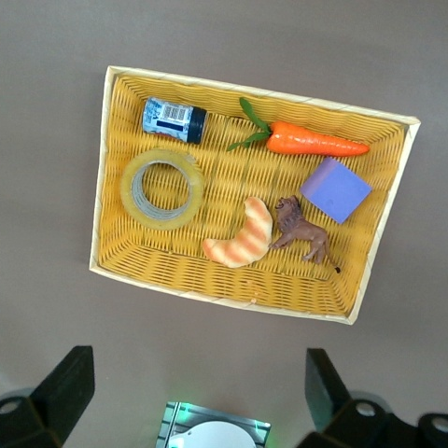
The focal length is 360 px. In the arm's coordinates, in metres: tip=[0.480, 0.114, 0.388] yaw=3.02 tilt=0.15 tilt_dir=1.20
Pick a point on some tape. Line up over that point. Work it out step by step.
Tape: pixel (157, 218)
Going straight down, the gripper lands at: (226, 198)
Offset right in the picture ≈ -0.095 m
Offset up in the picture ≈ -0.021 m
Picture right, in the arm's axes = (cos(yaw), sin(yaw)) = (cos(3.02), sin(3.02)) = (-0.993, 0.121)
Picture up, in the arm's axes = (-sin(yaw), cos(yaw)) = (-0.121, -0.993)
Move = offset right × picture right + offset up × picture up = -0.095 × (-0.993, 0.121) + (-0.021) × (-0.121, -0.993) = (0.097, 0.009) m
Goal = tip + move = (0.480, 0.114) + (0.097, 0.009) = (0.577, 0.123) m
Distance to move = √(0.097² + 0.009²) = 0.097 m
Already lined up (within 0.02 m)? 0.097 ≥ 0.02, so no
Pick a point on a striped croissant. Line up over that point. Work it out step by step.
Striped croissant: pixel (236, 252)
Going straight down, the gripper lands at: (226, 198)
Offset right in the picture ≈ 0.014 m
Offset up in the picture ≈ -0.072 m
Picture right, in the arm's axes = (cos(yaw), sin(yaw)) = (cos(3.02), sin(3.02)) = (-0.993, 0.121)
Picture up, in the arm's axes = (-sin(yaw), cos(yaw)) = (-0.121, -0.993)
Move = offset right × picture right + offset up × picture up = 0.014 × (-0.993, 0.121) + (-0.072) × (-0.121, -0.993) = (-0.005, 0.073) m
Goal = tip + move = (0.480, 0.114) + (-0.005, 0.073) = (0.475, 0.187) m
Distance to move = √((-0.005)² + 0.073²) = 0.073 m
Already lined up (within 0.02 m)? 0.073 ≥ 0.02, so no
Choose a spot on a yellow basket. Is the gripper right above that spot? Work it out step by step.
Yellow basket: pixel (161, 260)
Going straight down, the gripper lands at: (226, 198)
Offset right in the picture ≈ -0.098 m
Offset up in the picture ≈ -0.093 m
Picture right, in the arm's axes = (cos(yaw), sin(yaw)) = (cos(3.02), sin(3.02)) = (-0.993, 0.121)
Picture up, in the arm's axes = (-sin(yaw), cos(yaw)) = (-0.121, -0.993)
Move = offset right × picture right + offset up × picture up = -0.098 × (-0.993, 0.121) + (-0.093) × (-0.121, -0.993) = (0.109, 0.080) m
Goal = tip + move = (0.480, 0.114) + (0.109, 0.080) = (0.589, 0.194) m
Distance to move = √(0.109² + 0.080²) = 0.135 m
Lined up (within 0.02 m)? 0.135 ≥ 0.02, so no
